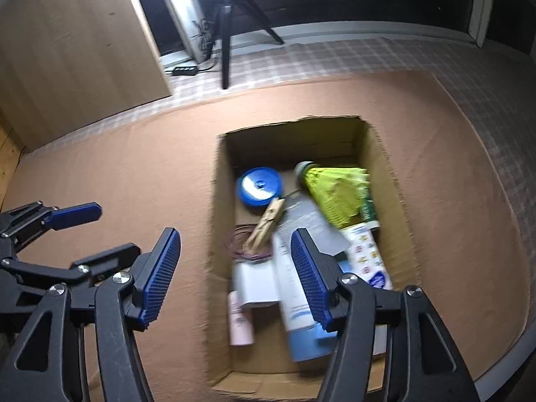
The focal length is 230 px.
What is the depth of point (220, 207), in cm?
21.6
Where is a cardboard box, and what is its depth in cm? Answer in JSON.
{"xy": [257, 372], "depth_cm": 16.4}
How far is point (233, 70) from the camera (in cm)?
45.0
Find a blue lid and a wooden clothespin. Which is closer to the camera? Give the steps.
Blue lid: at (259, 185), depth ≈ 26.0 cm
Wooden clothespin: at (263, 230), depth ≈ 22.0 cm
Comparison: 22.0 < 26.0
Answer: wooden clothespin
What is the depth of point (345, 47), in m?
0.421
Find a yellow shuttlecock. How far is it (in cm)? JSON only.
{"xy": [339, 190], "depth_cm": 20.6}
